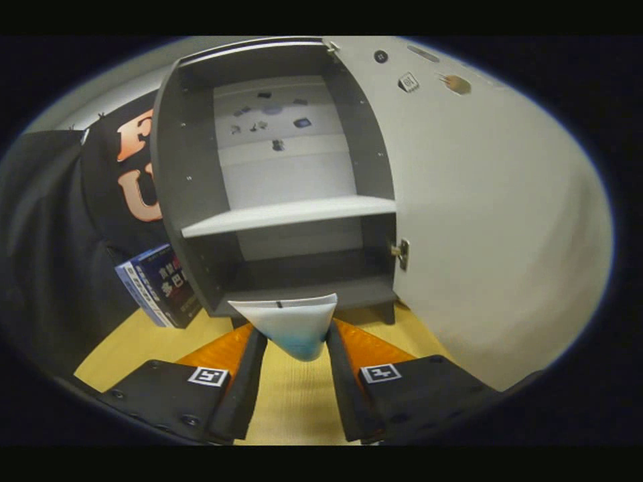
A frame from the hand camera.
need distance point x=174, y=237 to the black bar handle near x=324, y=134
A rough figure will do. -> I can't see the black bar handle here.
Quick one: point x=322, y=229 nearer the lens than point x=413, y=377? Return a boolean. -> false
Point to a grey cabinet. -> x=276, y=181
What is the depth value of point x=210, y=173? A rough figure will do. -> ~53 cm
